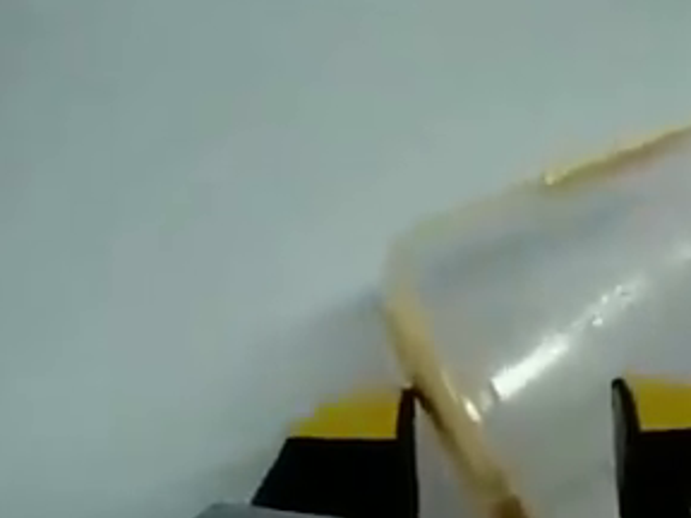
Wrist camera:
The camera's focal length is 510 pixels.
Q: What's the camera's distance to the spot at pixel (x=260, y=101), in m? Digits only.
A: 0.234
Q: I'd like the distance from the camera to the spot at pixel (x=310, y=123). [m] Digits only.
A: 0.231
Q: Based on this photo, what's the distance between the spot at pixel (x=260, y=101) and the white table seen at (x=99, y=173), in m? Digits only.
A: 0.086
